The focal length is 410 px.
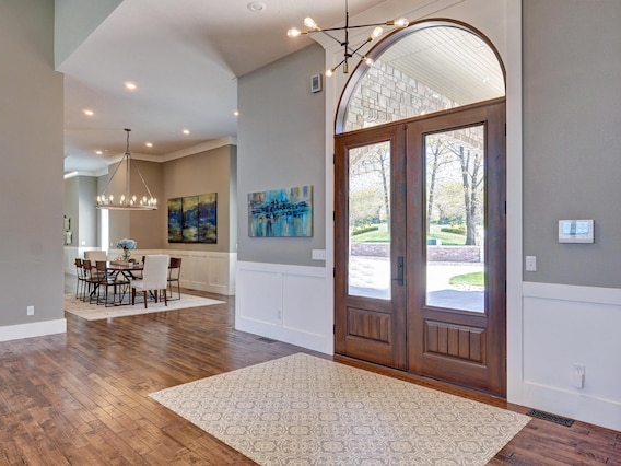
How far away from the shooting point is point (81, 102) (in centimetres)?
695

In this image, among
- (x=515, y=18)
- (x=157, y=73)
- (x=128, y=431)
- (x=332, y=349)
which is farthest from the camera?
(x=157, y=73)

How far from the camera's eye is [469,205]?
3.59m

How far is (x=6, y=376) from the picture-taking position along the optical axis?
3.84 metres

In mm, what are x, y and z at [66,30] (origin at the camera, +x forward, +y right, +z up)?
(5263, -3144, 2609)

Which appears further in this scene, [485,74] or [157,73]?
[157,73]

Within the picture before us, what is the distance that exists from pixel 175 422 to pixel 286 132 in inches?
137

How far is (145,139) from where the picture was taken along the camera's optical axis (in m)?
9.54

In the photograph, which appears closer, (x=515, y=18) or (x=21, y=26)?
(x=515, y=18)

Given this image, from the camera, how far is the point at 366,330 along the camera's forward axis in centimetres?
430

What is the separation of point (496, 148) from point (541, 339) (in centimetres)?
154

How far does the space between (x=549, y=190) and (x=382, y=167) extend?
62.1 inches

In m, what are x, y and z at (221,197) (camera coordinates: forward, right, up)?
(9.64, -2.09, 0.83)

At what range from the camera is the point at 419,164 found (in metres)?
3.89

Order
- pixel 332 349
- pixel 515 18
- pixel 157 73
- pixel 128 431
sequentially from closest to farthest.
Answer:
1. pixel 128 431
2. pixel 515 18
3. pixel 332 349
4. pixel 157 73

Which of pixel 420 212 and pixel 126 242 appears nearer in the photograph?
pixel 420 212

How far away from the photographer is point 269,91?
5.37 meters

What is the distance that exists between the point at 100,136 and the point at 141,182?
2.12m

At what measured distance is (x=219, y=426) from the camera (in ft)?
9.31

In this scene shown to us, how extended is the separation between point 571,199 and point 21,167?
6.17m

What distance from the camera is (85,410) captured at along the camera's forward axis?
3085 millimetres

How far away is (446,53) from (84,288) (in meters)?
8.94

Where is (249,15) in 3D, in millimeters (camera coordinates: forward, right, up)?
(4200, -621, 2217)
